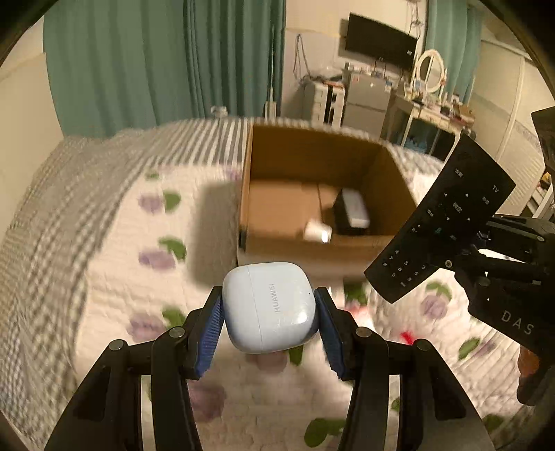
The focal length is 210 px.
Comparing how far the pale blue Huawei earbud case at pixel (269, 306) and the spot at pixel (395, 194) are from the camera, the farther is the spot at pixel (395, 194).
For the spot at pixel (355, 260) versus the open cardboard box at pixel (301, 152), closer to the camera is the spot at pixel (355, 260).
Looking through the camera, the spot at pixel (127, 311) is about 18.4 cm away.
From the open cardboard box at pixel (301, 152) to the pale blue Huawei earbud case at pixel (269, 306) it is 27.6 cm.
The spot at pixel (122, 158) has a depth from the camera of 37.7 cm.
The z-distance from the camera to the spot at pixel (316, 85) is 133.7 cm.
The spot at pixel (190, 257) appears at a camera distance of 26.3 cm.
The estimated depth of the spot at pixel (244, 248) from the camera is 20.0 cm.
